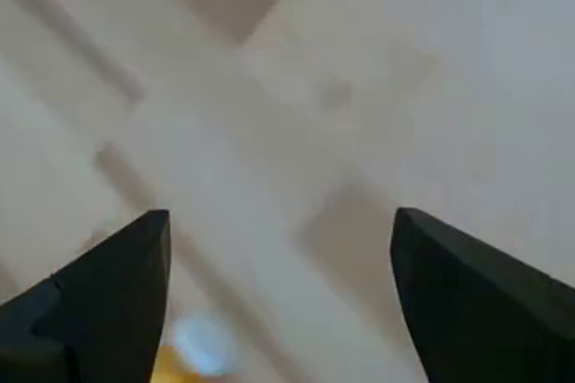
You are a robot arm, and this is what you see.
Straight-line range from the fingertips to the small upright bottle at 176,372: 153 millimetres.
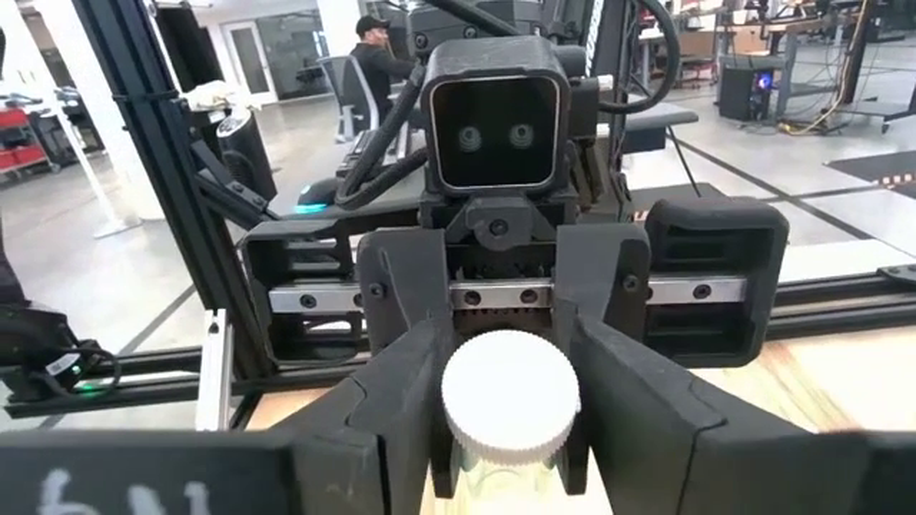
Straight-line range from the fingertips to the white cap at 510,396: 24 millimetres.
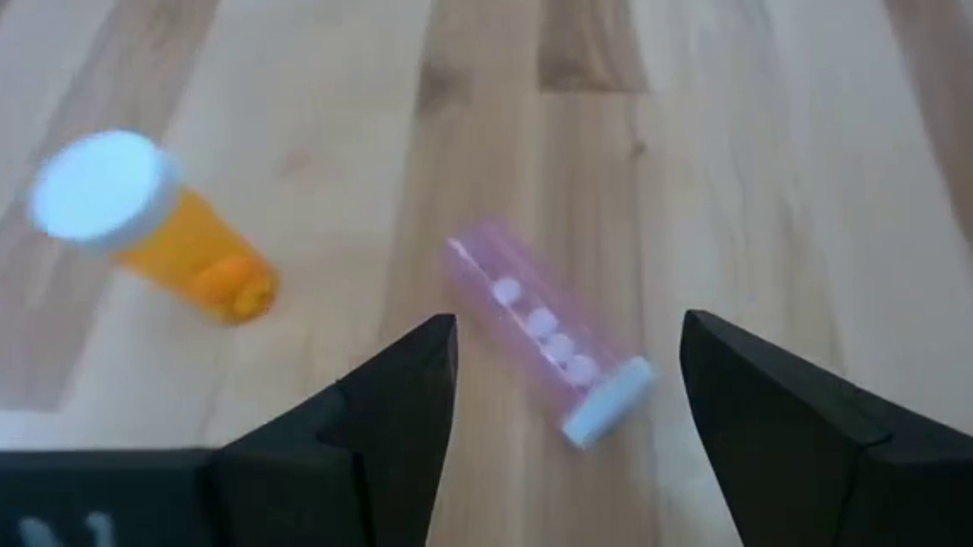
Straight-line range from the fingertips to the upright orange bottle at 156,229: 91 millimetres.
